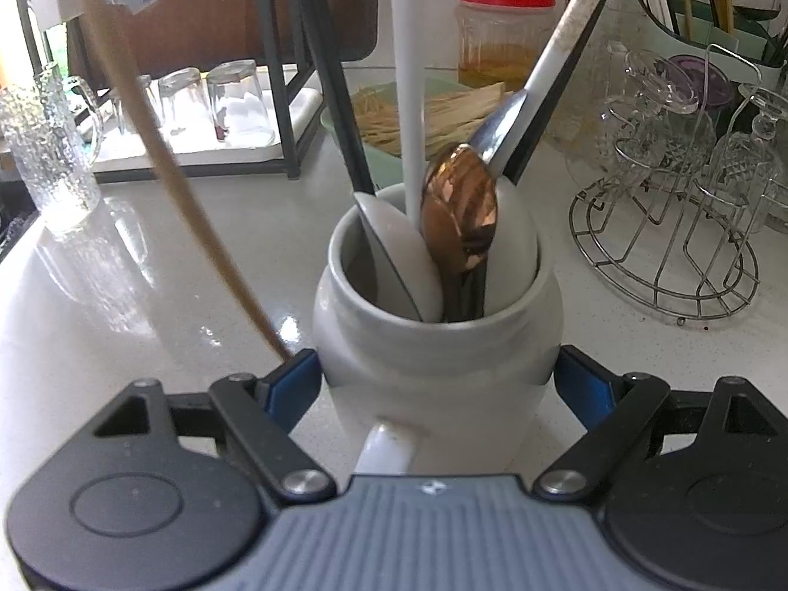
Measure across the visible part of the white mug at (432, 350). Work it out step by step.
Physical size ≈ 6.3 cm
Endpoints: (314, 334), (552, 368)
Size in pixels = sqrt((552 - 314)^2 + (368 - 334)^2) = 240 px
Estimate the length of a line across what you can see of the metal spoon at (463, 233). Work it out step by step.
Physical size ≈ 1.6 cm
Endpoints: (422, 233), (494, 233)
Size in pixels = 494 - 422 = 72 px
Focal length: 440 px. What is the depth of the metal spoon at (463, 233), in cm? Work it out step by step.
Depth = focal length * physical size / size in pixels = 440 * 1.6 / 72 = 9.8 cm
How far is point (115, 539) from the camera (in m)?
0.035
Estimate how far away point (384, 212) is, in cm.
10.1
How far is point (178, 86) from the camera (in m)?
0.362
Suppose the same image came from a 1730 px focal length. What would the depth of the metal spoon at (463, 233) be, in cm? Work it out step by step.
Depth = focal length * physical size / size in pixels = 1730 * 1.6 / 72 = 38.4 cm
